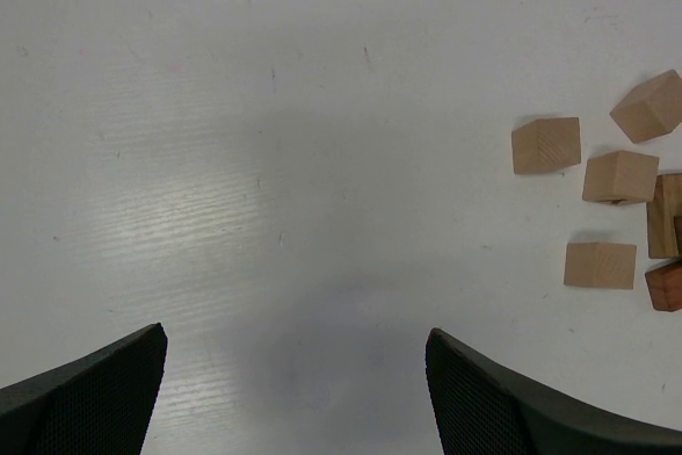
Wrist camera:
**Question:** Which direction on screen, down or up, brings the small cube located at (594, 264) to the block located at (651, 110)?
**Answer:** up

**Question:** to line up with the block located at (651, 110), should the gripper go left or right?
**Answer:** right

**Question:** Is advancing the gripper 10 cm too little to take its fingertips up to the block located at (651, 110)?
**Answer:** Yes

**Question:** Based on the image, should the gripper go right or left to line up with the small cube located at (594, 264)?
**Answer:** right

